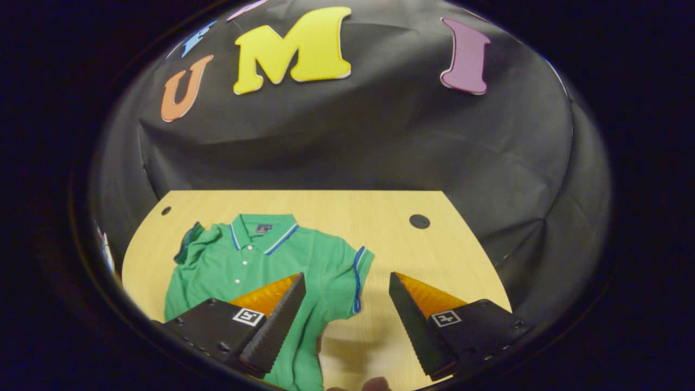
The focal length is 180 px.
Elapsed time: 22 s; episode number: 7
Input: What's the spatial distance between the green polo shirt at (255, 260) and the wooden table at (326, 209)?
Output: About 222 millimeters.
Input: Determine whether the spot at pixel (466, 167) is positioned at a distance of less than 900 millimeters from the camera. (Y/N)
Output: Y.
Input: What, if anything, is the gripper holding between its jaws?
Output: The gripper is holding nothing between its open jaws.
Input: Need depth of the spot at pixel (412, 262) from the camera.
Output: About 304 millimeters.
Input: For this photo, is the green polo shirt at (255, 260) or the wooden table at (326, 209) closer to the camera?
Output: The green polo shirt.
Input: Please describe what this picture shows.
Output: A fisheye view shows a green polo shirt lying on a light wooden table beneath a two-jawed gripper, with colourful letters on a dark backdrop behind it.
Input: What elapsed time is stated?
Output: 22 s
